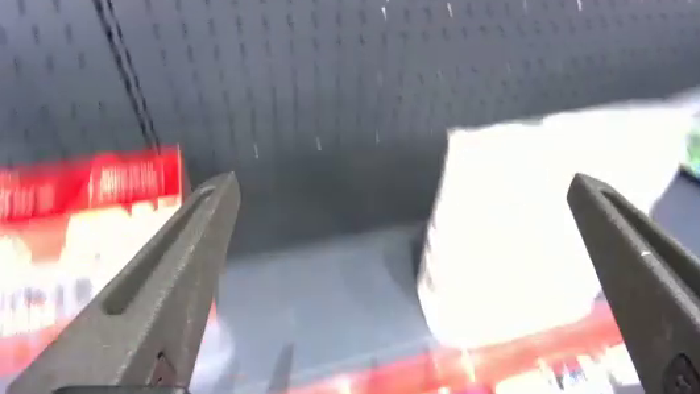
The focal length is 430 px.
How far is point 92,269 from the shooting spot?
30.3 centimetres

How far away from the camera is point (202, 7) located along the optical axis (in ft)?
1.37

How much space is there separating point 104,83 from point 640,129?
46.3cm

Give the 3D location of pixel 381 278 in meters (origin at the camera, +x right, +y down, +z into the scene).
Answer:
(0.031, 0.075, 0.394)

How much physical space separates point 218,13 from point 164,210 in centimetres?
22.8

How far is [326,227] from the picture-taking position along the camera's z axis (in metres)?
0.45

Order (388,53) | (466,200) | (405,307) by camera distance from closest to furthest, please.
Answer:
(466,200), (405,307), (388,53)

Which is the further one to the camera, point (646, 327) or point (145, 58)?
point (145, 58)

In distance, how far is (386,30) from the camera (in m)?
0.47

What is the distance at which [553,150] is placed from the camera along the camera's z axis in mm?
266

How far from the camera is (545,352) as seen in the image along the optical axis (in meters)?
0.35

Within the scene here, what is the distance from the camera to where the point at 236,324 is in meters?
0.36

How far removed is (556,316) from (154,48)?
44.4 cm

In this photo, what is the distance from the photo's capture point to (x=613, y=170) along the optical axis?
0.864ft

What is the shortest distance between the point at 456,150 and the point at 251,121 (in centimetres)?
29.5

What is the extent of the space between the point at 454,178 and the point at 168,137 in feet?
1.12

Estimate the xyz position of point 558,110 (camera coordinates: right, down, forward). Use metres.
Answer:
(0.301, -0.125, 0.599)

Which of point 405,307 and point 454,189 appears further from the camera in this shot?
point 405,307

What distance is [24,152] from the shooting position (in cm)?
44.6

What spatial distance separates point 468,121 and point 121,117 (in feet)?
1.34

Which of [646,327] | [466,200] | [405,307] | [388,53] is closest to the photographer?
[646,327]

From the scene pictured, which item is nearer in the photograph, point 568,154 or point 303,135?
point 568,154

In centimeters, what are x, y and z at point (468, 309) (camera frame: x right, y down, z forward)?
(9.0, 8.4, 31.6)
